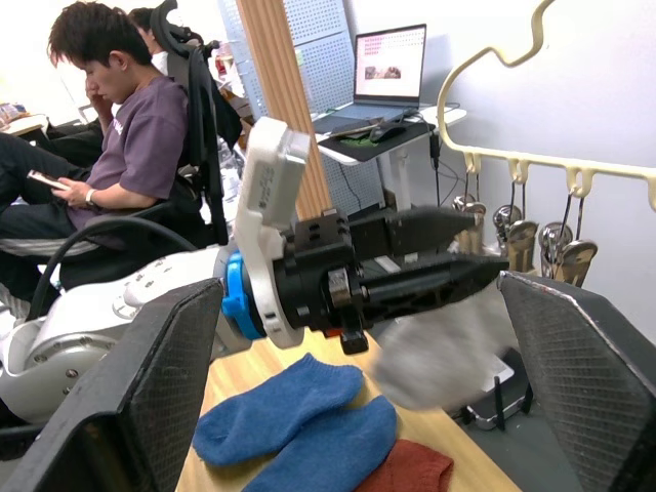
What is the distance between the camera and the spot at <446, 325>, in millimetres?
206
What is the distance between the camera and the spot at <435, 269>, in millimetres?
188
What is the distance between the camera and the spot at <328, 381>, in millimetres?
402
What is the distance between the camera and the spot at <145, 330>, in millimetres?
73
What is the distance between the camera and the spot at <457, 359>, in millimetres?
210
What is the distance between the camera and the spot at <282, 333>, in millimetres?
193
